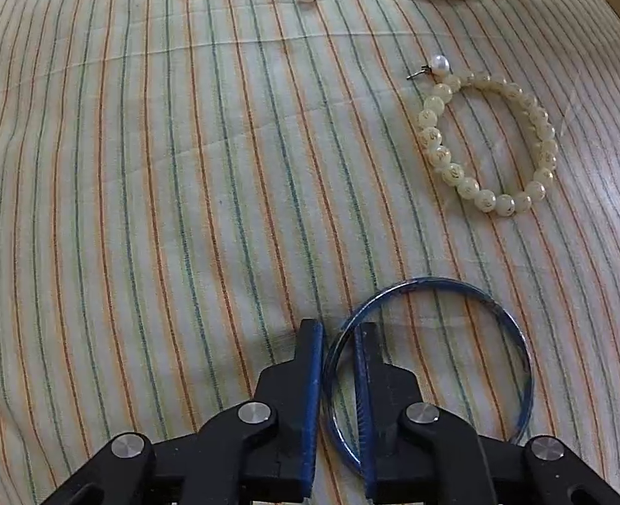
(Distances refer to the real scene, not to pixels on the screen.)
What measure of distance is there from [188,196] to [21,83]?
0.104m

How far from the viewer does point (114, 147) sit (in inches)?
5.04

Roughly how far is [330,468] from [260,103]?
0.396 ft

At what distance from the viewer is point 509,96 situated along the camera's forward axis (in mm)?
143

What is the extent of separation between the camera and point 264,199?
0.127m

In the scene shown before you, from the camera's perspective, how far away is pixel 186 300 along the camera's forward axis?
0.118 m

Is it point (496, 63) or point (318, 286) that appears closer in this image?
point (318, 286)

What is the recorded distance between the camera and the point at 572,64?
15.4 centimetres

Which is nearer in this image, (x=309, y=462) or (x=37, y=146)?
(x=309, y=462)

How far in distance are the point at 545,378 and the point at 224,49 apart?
167mm

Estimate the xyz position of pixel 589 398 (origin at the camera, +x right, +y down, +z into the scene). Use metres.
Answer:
(0.099, 0.054, 0.114)

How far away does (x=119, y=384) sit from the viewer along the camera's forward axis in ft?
0.358

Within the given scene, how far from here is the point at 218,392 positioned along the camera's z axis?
111mm

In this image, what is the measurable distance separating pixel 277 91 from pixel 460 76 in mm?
71

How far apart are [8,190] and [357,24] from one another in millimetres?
153

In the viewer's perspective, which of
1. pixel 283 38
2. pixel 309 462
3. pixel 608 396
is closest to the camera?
pixel 309 462

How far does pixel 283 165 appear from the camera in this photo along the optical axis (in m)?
0.130

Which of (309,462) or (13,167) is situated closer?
(309,462)

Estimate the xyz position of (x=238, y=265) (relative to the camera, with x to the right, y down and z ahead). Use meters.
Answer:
(-0.021, 0.004, 0.121)

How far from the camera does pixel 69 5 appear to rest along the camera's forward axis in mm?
145

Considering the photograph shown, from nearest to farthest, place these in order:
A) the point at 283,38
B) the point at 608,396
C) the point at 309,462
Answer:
the point at 309,462
the point at 608,396
the point at 283,38

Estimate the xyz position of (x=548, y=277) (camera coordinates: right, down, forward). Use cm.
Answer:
(8.3, 1.0, 12.6)

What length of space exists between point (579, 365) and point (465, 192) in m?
0.075
